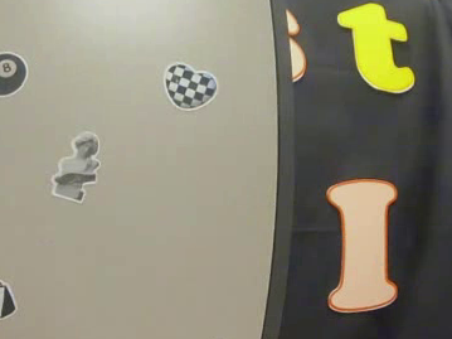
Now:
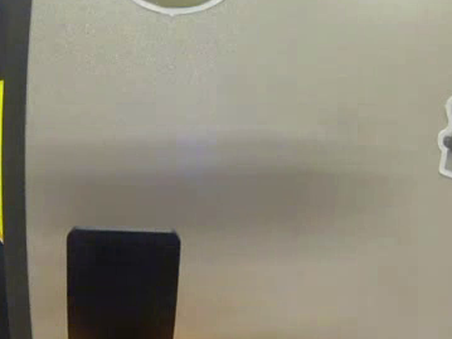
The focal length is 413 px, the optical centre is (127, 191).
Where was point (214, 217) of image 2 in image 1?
out of view
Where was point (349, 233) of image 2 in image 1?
[2, 223]
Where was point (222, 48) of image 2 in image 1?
out of view
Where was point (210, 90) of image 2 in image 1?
out of view
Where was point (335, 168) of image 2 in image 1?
out of view
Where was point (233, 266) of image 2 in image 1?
out of view
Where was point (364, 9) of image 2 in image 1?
[23, 115]
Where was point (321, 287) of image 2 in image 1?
out of view
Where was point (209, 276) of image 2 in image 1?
out of view
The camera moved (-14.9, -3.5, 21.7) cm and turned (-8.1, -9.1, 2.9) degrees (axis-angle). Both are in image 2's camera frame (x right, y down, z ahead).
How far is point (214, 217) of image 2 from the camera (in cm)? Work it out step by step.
In image 1: out of view, so can't triangulate
Depth by eye ≈ 15.8 cm
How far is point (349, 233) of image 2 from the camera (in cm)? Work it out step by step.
In image 1: (2, 223)
Lens distortion: too large to triangulate
Depth by eye ≈ 15.8 cm
